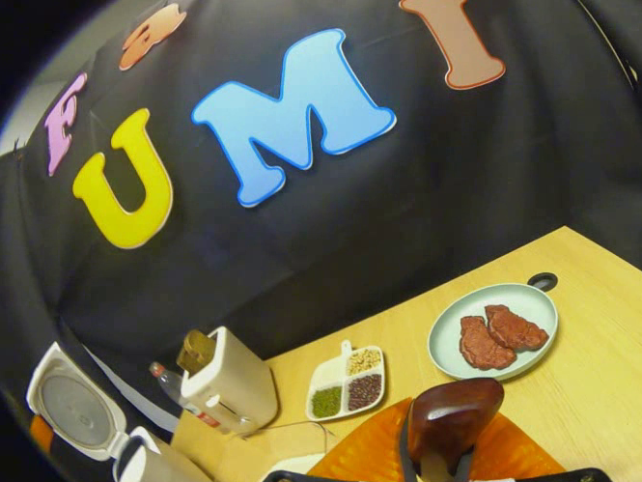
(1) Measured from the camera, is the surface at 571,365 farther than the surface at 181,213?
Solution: No.
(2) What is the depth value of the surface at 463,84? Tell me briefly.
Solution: I'd estimate 19.8 in.
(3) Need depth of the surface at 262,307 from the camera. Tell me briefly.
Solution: The surface at 262,307 sits about 27.7 in away.
